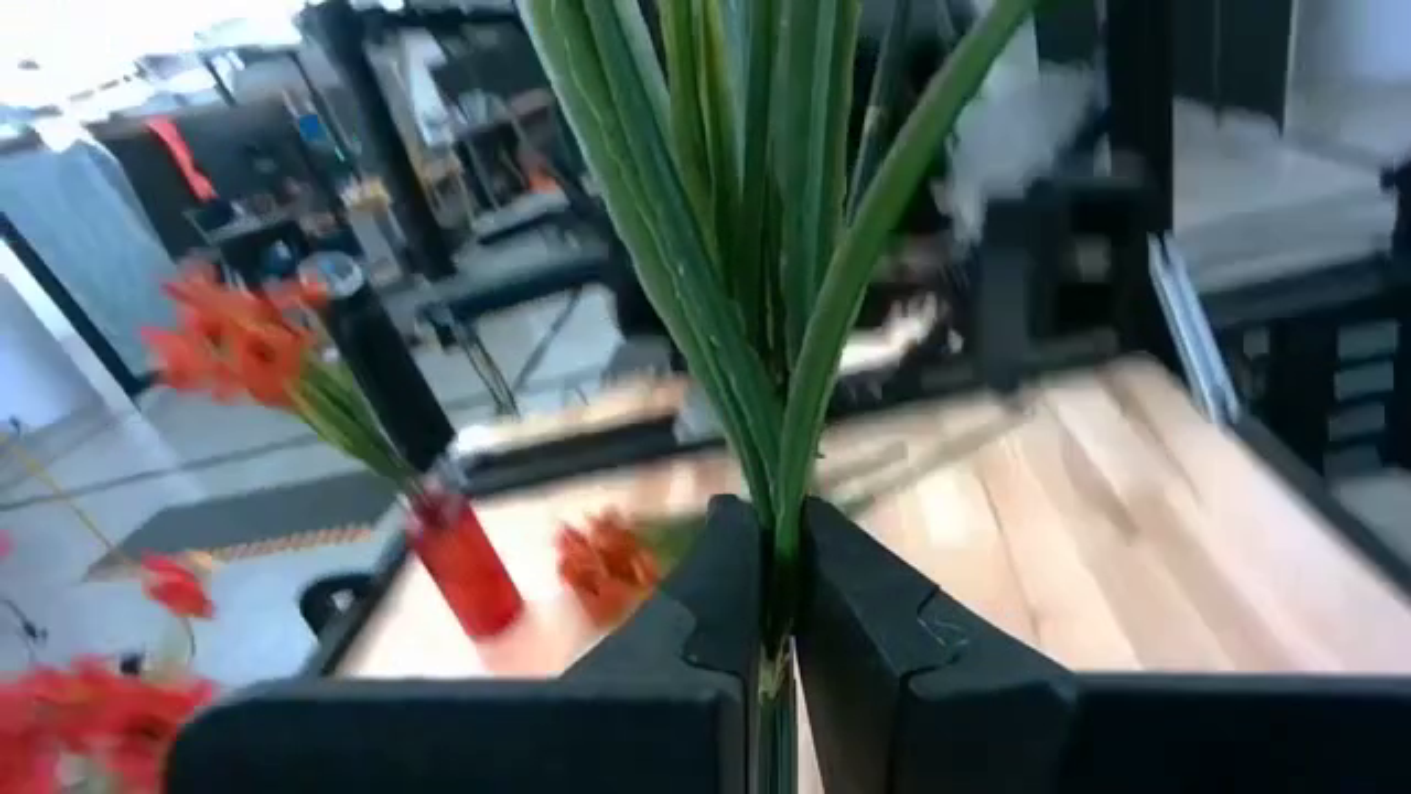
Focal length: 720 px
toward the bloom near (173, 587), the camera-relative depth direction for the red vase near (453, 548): closer
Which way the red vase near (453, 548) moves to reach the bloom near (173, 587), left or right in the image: left.
